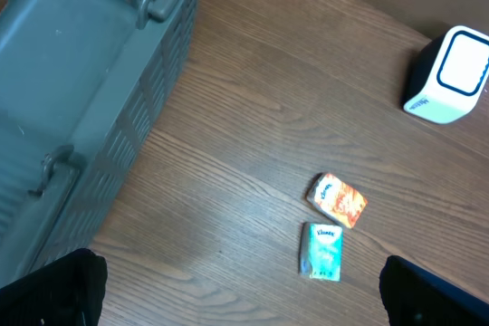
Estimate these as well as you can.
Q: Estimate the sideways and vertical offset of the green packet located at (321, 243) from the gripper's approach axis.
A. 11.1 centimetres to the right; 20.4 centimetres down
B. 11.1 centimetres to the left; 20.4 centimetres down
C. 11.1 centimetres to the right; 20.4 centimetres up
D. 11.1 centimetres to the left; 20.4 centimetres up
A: A. 11.1 centimetres to the right; 20.4 centimetres down
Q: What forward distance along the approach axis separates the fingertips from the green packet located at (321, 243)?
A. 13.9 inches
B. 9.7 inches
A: B. 9.7 inches
